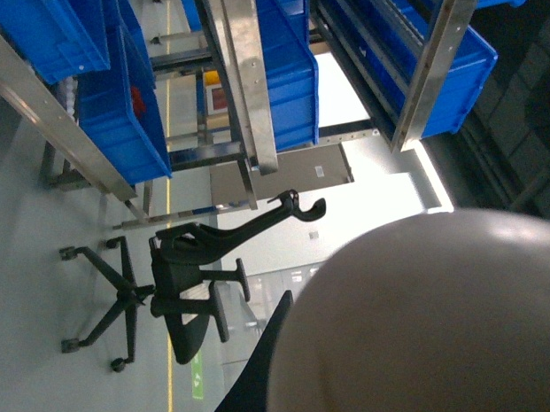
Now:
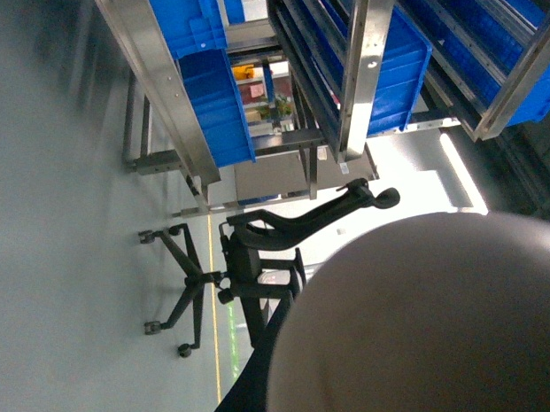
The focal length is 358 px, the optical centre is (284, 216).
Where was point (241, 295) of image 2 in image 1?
[163, 311]
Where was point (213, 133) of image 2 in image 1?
[116, 151]
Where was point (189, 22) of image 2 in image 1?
[57, 47]
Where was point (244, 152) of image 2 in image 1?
[157, 169]
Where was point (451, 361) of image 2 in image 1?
on the gripper
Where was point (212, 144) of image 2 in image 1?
[119, 162]
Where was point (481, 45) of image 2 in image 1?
[390, 58]
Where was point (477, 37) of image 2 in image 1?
[388, 50]
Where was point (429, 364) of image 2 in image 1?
on the gripper
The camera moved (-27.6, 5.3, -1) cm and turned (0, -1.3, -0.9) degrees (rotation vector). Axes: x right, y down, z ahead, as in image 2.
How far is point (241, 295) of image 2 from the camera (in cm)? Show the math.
Same point in image 1: (163, 311)
Lens distortion: small
With the camera's turn undone = (163, 311) rotated by (0, 1.3, 0.9) degrees = (171, 308)
Parallax in x = 171 - 241 = -70 px
Pixels from centre = 171 - 284 = -113 px
Depth = (focal length · move right - pixels from centre · move ahead) / parallax = (358 · (-27.6) - (-113) · (-1)) / (-70) = (-9880.8 - 113) / (-70) = -9993.8 / (-70) = 142.8 cm
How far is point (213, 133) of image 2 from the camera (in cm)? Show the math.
Same point in image 1: (116, 151)
Lens distortion: small
With the camera's turn undone = (116, 151) rotated by (0, 1.3, 0.9) degrees = (127, 149)
Parallax in x = 127 - 213 = -86 px
Pixels from centre = 127 - 284 = -157 px
Depth = (focal length · move right - pixels from centre · move ahead) / parallax = (358 · (-27.6) - (-157) · (-1)) / (-86) = (-9880.8 - 157) / (-86) = -10037.8 / (-86) = 116.7 cm
